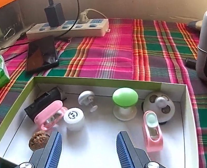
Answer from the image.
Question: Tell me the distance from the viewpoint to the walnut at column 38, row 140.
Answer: 17.1 centimetres

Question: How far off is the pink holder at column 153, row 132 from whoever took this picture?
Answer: 17.4 centimetres

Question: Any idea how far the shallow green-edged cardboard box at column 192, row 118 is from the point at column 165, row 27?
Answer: 35.6 centimetres

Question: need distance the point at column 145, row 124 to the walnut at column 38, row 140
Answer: 12.9 centimetres

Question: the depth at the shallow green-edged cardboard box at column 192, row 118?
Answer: 16.5 centimetres

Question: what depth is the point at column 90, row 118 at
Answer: 22.0 centimetres

